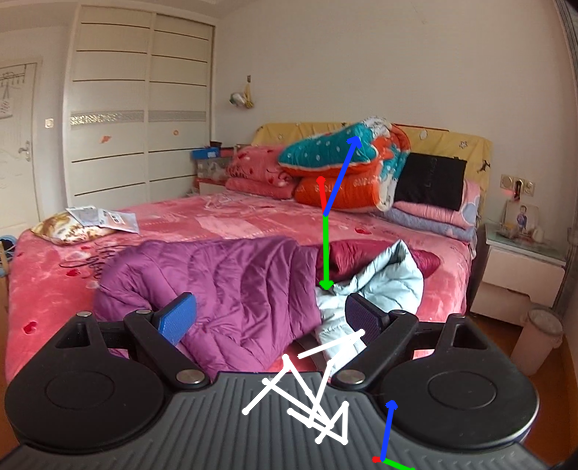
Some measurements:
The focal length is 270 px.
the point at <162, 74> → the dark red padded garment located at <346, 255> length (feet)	9
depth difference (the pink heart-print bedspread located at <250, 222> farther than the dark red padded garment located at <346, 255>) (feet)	2
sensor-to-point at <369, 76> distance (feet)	5
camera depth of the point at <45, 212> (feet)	6
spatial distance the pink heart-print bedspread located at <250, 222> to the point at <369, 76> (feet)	4
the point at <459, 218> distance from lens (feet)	4
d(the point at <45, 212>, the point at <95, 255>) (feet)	7
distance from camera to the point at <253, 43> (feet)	7
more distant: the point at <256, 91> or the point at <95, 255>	point at <256, 91>
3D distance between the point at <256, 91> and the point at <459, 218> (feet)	7
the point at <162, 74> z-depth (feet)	7
